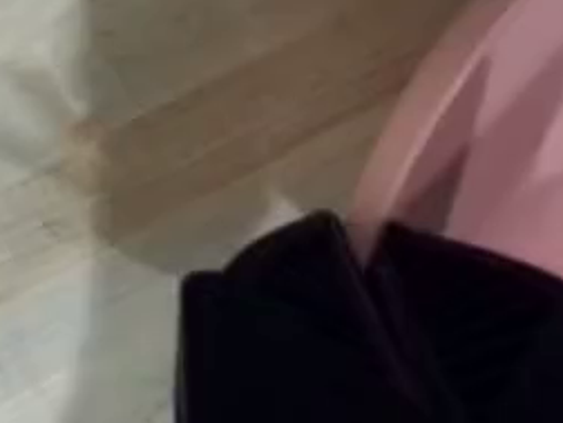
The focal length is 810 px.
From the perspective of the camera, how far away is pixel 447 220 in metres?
0.23

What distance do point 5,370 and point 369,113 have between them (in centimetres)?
19.5

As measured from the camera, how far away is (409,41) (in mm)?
335

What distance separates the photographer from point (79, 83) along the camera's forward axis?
0.993 feet

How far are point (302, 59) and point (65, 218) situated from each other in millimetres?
115

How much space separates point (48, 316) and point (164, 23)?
138mm

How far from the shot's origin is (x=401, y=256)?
182mm

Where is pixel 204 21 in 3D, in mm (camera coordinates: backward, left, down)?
(-306, 29, -72)

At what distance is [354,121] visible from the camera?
1.132 ft

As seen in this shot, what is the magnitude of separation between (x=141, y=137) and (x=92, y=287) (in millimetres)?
73

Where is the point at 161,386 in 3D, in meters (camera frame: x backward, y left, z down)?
(-0.383, 0.057, 0.082)

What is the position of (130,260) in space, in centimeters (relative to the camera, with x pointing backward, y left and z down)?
(-34.6, 6.5, 2.1)

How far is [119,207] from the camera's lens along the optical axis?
0.33 m

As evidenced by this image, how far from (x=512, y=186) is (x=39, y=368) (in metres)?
0.22

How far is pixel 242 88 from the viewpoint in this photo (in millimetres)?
323

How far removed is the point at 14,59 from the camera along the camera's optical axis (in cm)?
29.0

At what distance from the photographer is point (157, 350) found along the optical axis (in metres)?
0.37

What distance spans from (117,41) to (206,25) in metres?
0.04
